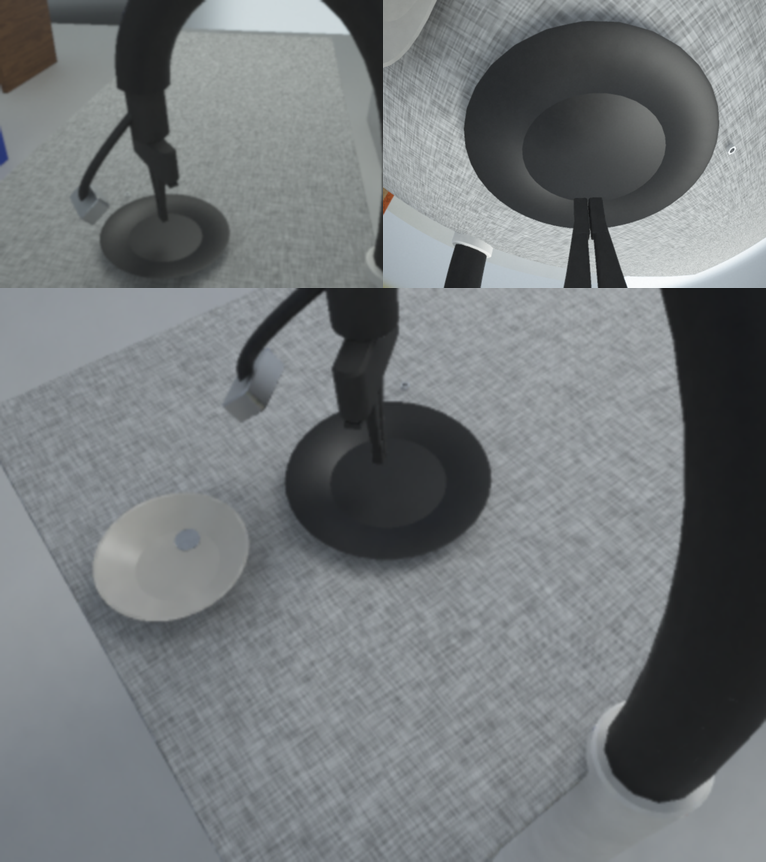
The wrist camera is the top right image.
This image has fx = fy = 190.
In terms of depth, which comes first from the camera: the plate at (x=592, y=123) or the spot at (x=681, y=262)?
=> The plate at (x=592, y=123)
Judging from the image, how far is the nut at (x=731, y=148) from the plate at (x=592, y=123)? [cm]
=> Around 14.3 centimeters
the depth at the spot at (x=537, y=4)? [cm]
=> Around 8.0 centimeters
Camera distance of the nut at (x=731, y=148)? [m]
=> Around 0.137 meters
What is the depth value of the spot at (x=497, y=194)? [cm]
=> Around 16.4 centimeters
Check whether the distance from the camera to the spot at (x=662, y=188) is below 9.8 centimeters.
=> No
